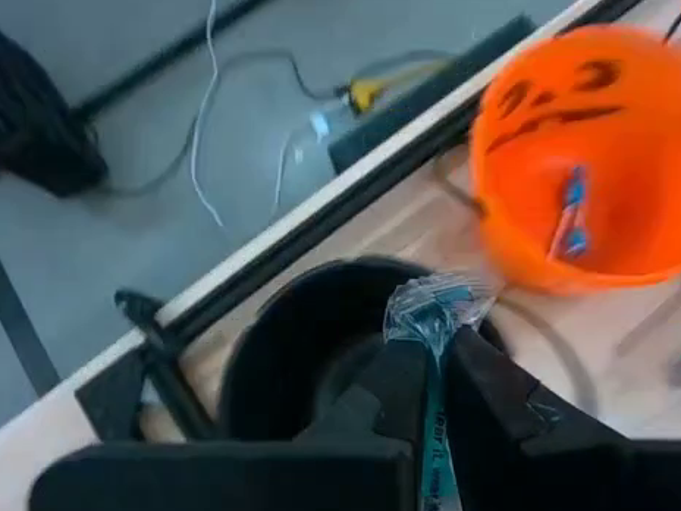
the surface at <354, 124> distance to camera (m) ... 1.40
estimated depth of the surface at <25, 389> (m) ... 1.37
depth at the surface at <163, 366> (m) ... 0.41
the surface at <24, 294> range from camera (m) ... 1.44
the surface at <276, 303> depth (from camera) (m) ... 0.29
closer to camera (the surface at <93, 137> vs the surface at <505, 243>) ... surface at <505, 243>
